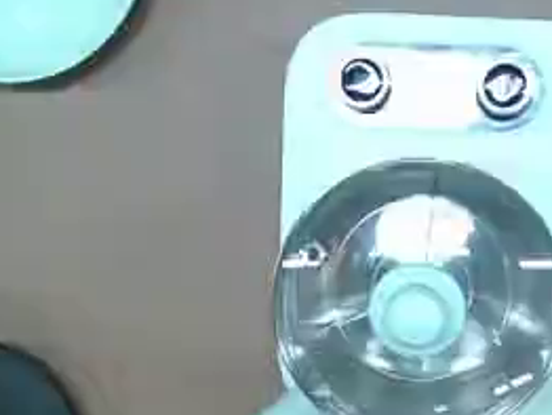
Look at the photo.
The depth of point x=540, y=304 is 42 cm.
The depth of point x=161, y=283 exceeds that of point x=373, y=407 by 18 cm.
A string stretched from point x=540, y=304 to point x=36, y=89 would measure 38 cm.
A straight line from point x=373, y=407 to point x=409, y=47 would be 22 cm long.
